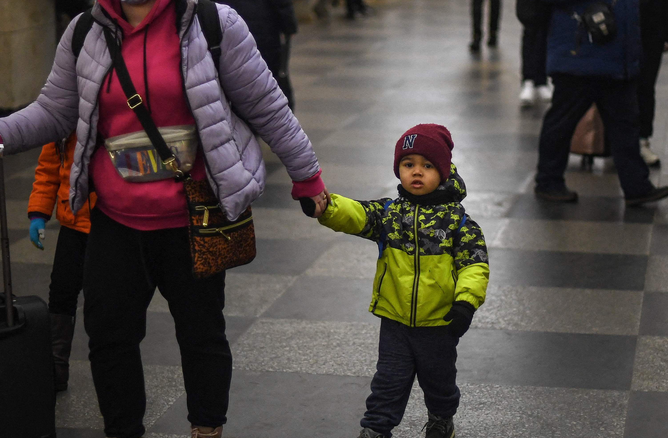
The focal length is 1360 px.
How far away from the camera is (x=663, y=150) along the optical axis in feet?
29.2

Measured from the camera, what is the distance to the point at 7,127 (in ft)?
12.1

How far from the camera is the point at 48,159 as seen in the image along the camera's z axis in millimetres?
4339

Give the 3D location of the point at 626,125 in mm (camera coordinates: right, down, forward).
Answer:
(1566, -497, 7177)

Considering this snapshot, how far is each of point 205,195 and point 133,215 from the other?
0.20 metres

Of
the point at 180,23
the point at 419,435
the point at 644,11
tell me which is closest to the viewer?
the point at 180,23

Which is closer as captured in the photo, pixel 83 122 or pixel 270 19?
pixel 83 122

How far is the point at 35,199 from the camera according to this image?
430cm

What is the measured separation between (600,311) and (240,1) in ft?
13.0

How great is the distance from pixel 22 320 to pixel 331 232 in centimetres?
324

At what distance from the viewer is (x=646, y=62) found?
27.2 feet

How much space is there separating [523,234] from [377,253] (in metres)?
0.77

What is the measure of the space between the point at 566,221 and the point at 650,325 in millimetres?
1773

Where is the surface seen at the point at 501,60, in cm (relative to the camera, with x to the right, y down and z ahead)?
(172, -163, 1384)

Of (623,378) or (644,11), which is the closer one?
(623,378)

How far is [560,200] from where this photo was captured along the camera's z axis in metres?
7.44

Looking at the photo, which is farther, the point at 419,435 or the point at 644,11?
the point at 644,11

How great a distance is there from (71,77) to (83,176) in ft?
0.94

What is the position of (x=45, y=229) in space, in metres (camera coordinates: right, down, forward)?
(-1.08, 0.04, 5.15)

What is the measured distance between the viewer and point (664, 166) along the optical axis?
8380 mm

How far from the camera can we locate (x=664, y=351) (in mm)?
4997

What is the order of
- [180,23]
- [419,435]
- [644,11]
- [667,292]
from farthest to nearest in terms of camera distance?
[644,11] → [667,292] → [419,435] → [180,23]

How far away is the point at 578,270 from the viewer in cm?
612
